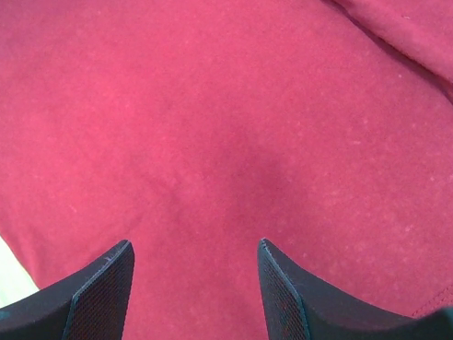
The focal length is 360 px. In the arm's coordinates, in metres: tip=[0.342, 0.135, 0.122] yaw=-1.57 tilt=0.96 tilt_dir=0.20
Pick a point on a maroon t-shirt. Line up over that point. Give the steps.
Maroon t-shirt: pixel (190, 118)
Where the gripper would land: (241, 238)
Offset right in the image: about -0.036 m
Offset up in the image: about 0.088 m
Image right, in the arm's axes = (cos(yaw), sin(yaw)) = (cos(-1.57), sin(-1.57)) = (0.001, -1.000)
Image up, in the arm's axes = (-sin(yaw), cos(yaw)) = (1.000, 0.001)
Move = offset right * image right + offset up * image up = -0.036 * (0.001, -1.000) + 0.088 * (1.000, 0.001) = (0.088, 0.036) m
Goal = tip + move = (0.342, 0.135) + (0.088, 0.036) = (0.430, 0.171) m
Length of the move = sqrt(0.088^2 + 0.036^2) = 0.095 m
Lined up to begin with (within 0.02 m)? 0.095 >= 0.02, so no
